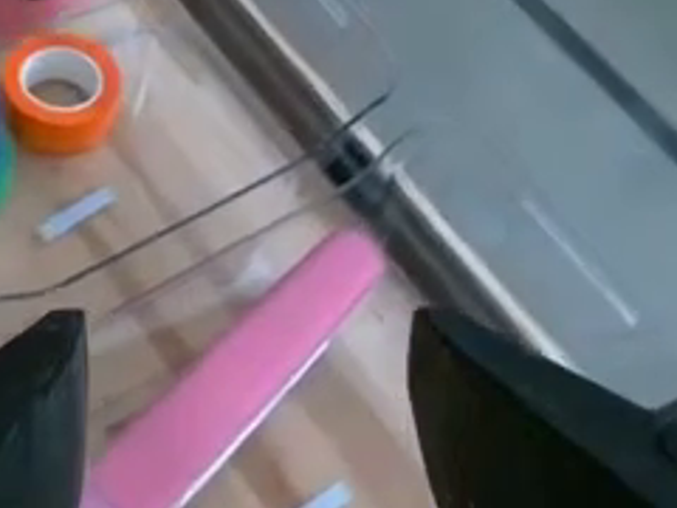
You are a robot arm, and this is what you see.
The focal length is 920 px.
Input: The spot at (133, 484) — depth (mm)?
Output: 338 millimetres
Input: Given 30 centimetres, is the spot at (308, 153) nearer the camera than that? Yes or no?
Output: no
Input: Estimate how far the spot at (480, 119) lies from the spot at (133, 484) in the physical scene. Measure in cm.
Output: 149.3 centimetres
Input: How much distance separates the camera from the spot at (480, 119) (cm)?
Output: 175.5 centimetres
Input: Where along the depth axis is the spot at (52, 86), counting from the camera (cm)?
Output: 46.6 centimetres
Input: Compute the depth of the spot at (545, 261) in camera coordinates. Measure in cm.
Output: 42.2 centimetres
